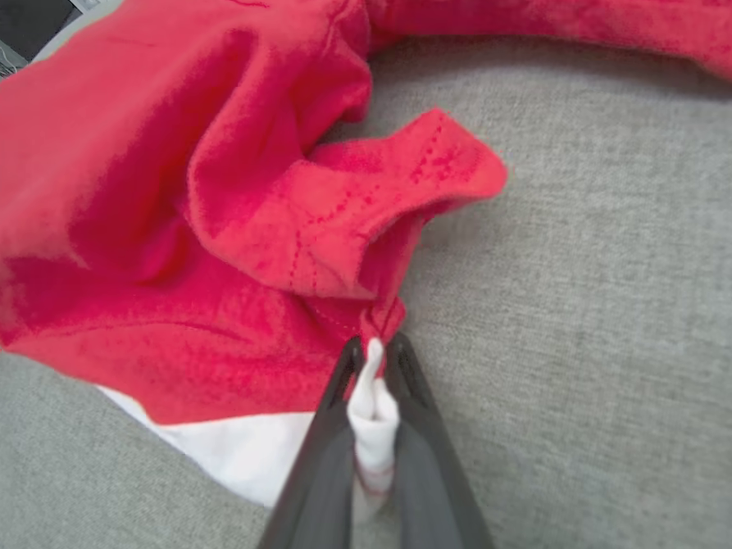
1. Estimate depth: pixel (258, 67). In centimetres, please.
About 9.3 centimetres
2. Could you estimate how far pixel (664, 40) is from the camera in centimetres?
About 9.3 centimetres
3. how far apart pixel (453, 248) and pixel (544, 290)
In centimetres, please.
About 2.5 centimetres
